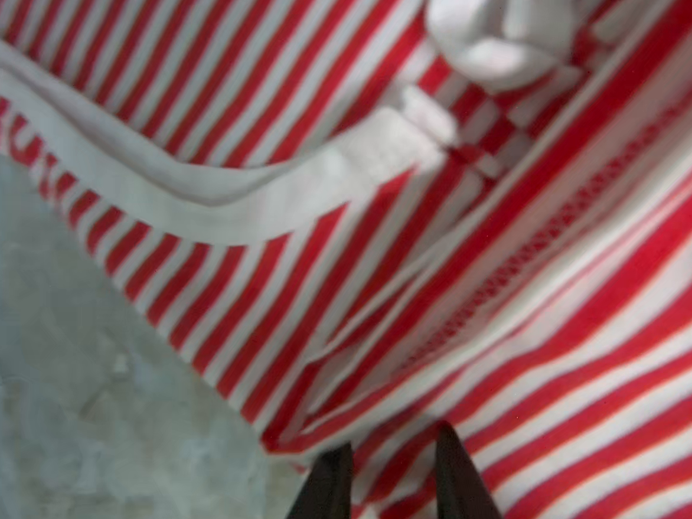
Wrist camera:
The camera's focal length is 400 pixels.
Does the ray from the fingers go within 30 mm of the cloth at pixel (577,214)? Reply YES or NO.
NO.
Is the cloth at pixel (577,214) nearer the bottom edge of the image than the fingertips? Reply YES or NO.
NO.
